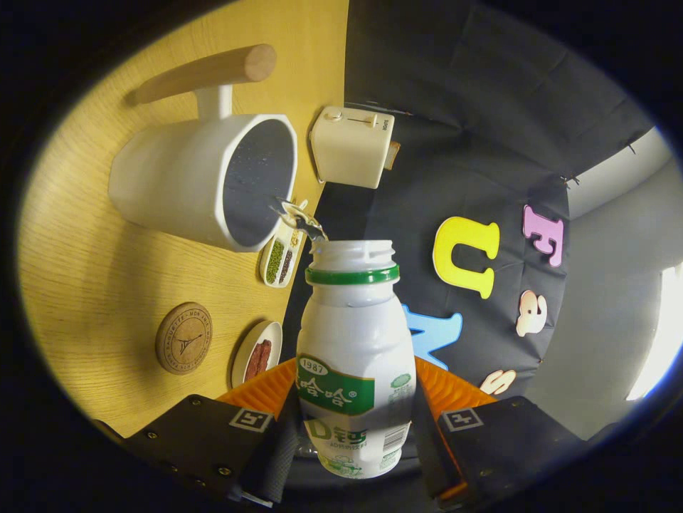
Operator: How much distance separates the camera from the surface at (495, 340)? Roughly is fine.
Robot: 27 in
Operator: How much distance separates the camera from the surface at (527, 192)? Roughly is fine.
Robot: 28 in
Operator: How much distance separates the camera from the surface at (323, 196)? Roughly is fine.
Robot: 29 in
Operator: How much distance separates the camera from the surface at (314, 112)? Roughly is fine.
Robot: 16 in
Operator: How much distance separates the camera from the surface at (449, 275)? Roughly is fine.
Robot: 28 in
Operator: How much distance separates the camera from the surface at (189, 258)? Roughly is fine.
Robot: 7 in
